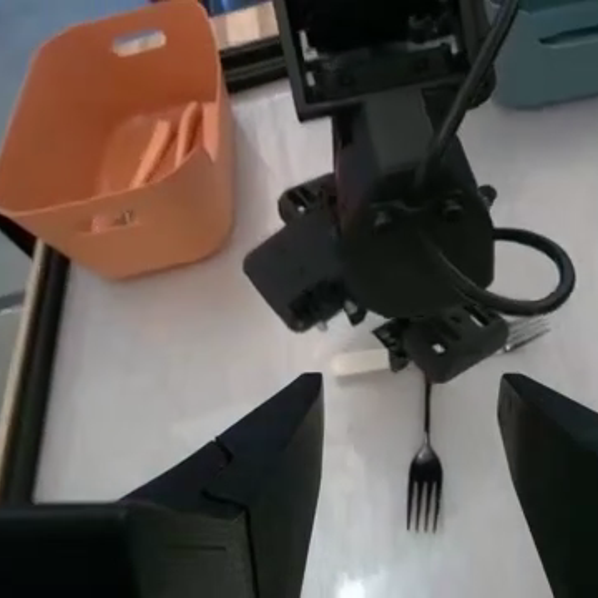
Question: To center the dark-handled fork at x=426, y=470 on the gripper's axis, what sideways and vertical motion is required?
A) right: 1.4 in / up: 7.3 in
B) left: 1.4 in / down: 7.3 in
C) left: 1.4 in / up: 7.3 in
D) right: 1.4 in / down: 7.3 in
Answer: D

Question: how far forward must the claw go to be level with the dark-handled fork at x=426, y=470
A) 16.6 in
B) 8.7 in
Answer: B

